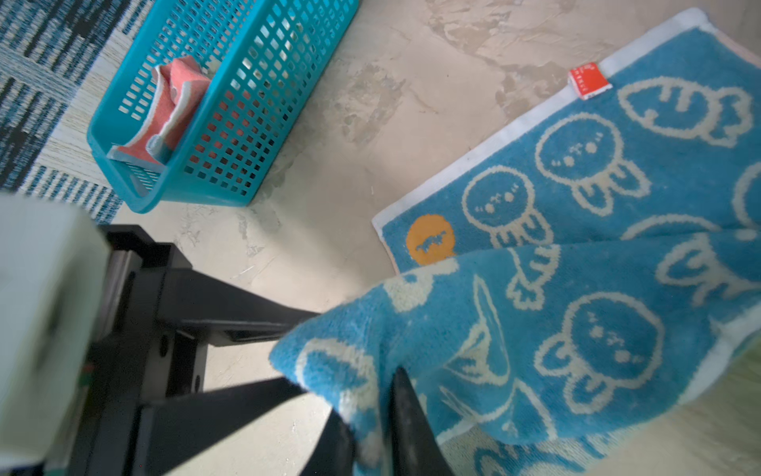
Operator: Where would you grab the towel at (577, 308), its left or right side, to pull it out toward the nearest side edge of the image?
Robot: right
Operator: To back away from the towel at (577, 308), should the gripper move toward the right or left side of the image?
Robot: left
